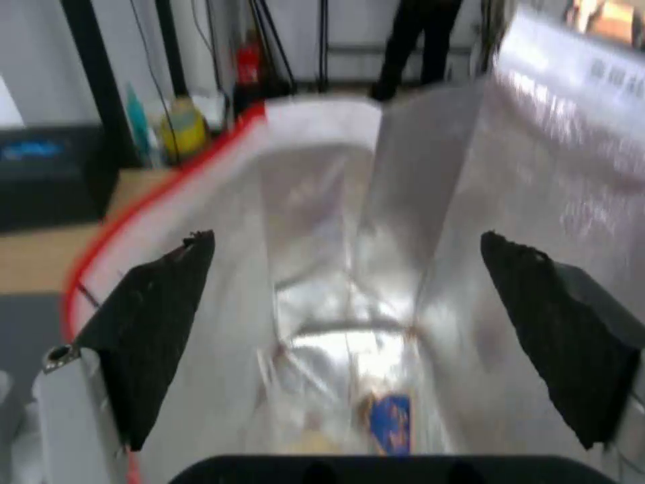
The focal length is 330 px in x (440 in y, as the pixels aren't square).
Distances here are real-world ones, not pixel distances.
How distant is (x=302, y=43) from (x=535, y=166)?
2699mm

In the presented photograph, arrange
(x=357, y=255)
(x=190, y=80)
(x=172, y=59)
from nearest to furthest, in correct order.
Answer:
(x=357, y=255) → (x=172, y=59) → (x=190, y=80)

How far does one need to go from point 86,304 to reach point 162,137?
35.03 inches

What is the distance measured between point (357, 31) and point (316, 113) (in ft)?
9.014

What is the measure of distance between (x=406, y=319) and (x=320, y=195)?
0.648 feet

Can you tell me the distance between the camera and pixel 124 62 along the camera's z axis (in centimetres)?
99.3

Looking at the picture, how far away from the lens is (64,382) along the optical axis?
63 millimetres

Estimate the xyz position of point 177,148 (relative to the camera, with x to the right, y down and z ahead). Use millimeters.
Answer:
(-407, -200, 910)

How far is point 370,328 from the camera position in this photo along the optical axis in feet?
1.406

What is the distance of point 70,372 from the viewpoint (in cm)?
6.4

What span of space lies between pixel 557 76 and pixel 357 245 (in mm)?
213

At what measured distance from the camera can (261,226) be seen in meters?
0.301

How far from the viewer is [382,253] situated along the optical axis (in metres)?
0.383

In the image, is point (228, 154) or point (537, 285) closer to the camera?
point (537, 285)

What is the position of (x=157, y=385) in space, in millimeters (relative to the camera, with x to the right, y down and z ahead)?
(-43, 28, 85)

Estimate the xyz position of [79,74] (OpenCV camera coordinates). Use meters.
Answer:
(-0.594, -0.312, 0.793)

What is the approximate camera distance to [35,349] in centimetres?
44.6

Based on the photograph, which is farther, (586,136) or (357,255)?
(357,255)

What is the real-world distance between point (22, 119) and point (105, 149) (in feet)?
0.599

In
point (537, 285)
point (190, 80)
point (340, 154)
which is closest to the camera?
point (537, 285)

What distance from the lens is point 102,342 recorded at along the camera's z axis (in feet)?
0.233

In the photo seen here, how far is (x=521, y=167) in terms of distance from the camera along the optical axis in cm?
29.7

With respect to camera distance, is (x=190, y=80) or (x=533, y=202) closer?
(x=533, y=202)
